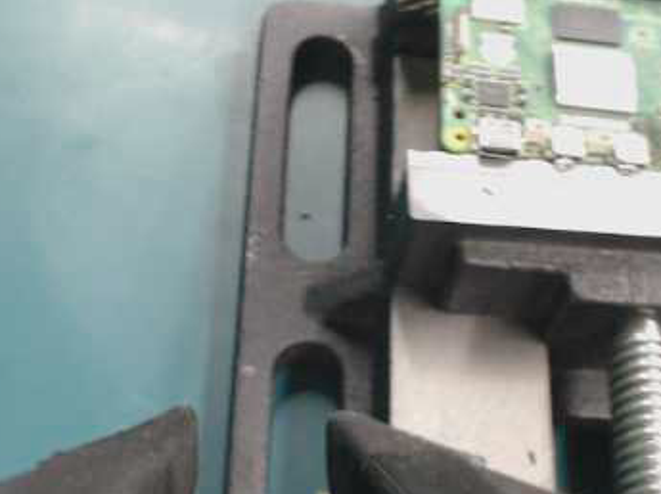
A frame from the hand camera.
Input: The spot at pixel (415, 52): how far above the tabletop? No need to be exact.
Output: Its height is 31 millimetres.
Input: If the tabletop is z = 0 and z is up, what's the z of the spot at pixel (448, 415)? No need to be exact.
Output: Its height is 30 millimetres.
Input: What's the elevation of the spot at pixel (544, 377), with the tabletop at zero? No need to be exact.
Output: Its height is 30 millimetres.
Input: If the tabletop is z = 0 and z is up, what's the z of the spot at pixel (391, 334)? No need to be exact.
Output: Its height is 30 millimetres.
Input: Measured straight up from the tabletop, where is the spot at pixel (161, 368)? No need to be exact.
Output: Its height is 0 millimetres.
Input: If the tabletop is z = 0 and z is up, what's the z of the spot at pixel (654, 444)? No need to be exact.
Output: Its height is 47 millimetres.
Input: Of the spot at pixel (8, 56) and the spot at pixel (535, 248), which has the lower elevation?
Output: It's the spot at pixel (8, 56).
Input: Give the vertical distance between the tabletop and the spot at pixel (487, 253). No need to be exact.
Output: It's 52 millimetres up.
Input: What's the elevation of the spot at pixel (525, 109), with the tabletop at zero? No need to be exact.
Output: It's 58 millimetres up.
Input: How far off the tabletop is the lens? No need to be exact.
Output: It's 261 millimetres up.
